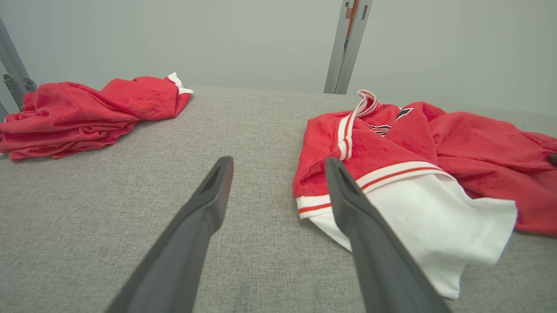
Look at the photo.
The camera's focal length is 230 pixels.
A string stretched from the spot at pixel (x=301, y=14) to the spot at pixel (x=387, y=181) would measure 22.4 inches.
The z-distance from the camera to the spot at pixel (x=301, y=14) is 23.6 inches.
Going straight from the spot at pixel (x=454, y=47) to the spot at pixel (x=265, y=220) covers 31.4 inches.
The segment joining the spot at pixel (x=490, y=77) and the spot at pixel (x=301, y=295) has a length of 36.7 inches.
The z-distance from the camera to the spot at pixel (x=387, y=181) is 7.7 inches.
